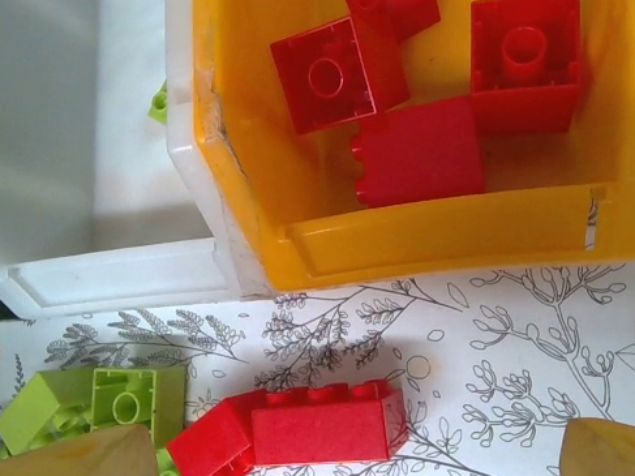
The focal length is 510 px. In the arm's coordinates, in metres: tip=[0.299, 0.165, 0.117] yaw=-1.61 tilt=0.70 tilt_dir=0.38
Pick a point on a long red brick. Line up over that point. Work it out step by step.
Long red brick: pixel (322, 428)
Going straight down, the gripper lands at: (444, 395)
Gap right in the image: about -0.036 m
Gap up in the image: about -0.008 m
Image right, in the arm's axes = (cos(yaw), sin(yaw)) = (cos(-1.61), sin(-1.61)) = (-0.039, -0.999)
Image up, in the arm's axes = (-sin(yaw), cos(yaw)) = (0.999, -0.039)
Move = gap right * image right + gap up * image up = -0.036 * (-0.039, -0.999) + (-0.008) * (0.999, -0.039) = (-0.007, 0.036) m
New position = tip + move = (0.299, 0.165) + (-0.007, 0.036) = (0.292, 0.201) m
Length of the move = sqrt((-0.007)^2 + 0.036^2) = 0.037 m
Lined up already (within 0.02 m)? 0.037 >= 0.02, so no
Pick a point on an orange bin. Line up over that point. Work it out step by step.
Orange bin: pixel (440, 245)
Going straight down, the gripper lands at: (444, 395)
Gap right in the image: about 0.006 m
Gap up in the image: about 0.048 m
Image right, in the arm's axes = (cos(yaw), sin(yaw)) = (cos(-1.61), sin(-1.61)) = (-0.039, -0.999)
Image up, in the arm's axes = (-sin(yaw), cos(yaw)) = (0.999, -0.039)
Move = gap right * image right + gap up * image up = 0.006 * (-0.039, -0.999) + 0.048 * (0.999, -0.039) = (0.048, -0.008) m
New position = tip + move = (0.299, 0.165) + (0.048, -0.008) = (0.347, 0.157) m
Length of the move = sqrt(0.048^2 + (-0.008)^2) = 0.049 m
Lined up already (within 0.02 m)? 0.049 >= 0.02, so no
